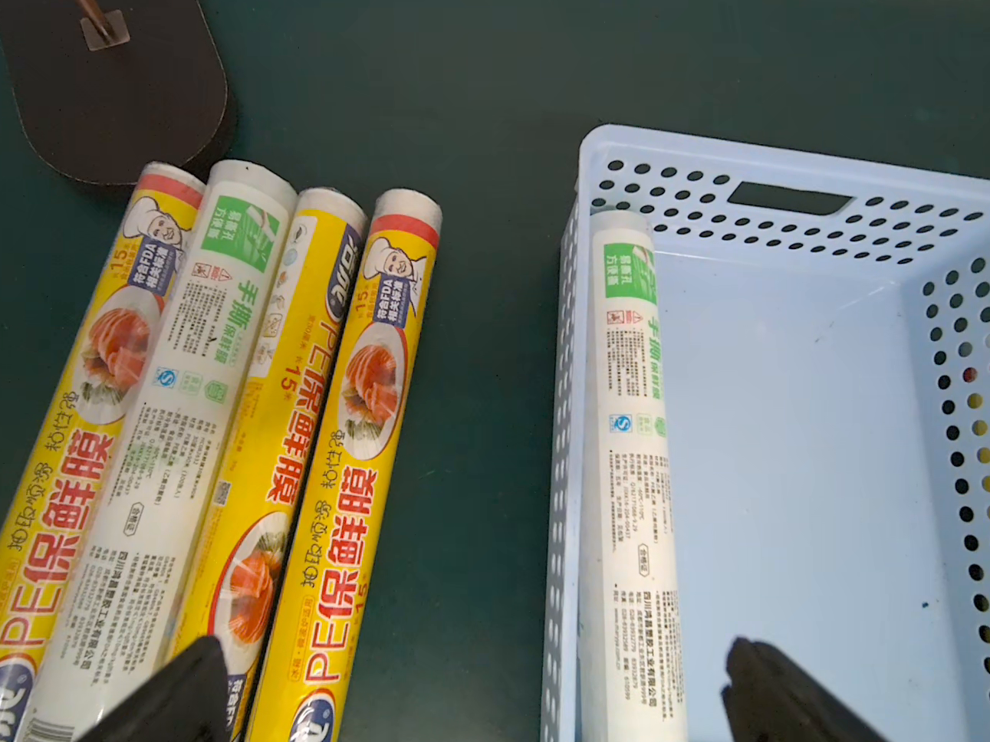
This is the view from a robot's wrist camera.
Query: To get my fingers lined up with the basket located at (899, 539), which way and how far do I move sideways (millimetres)?
Result: 241 millimeters right.
Query: What is the projected distance from the fingertips to the basket located at (899, 539) along the approach direction (millimetres)?
Result: ~166 millimeters.
